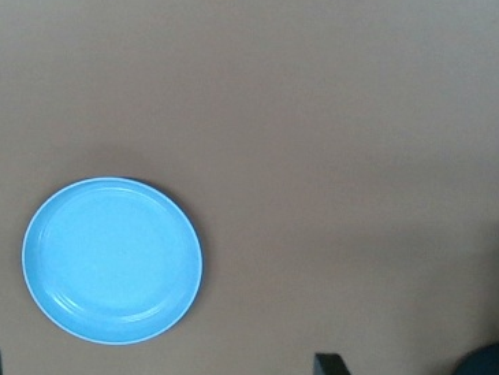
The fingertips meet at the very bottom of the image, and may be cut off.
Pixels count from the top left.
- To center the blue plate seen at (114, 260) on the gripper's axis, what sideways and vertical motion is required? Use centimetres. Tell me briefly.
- You'd move 8.0 cm to the left and 9.0 cm down.
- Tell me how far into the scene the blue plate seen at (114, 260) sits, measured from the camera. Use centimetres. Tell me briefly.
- Looks like 60.2 cm.
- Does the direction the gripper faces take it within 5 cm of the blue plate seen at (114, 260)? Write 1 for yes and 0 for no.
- 0
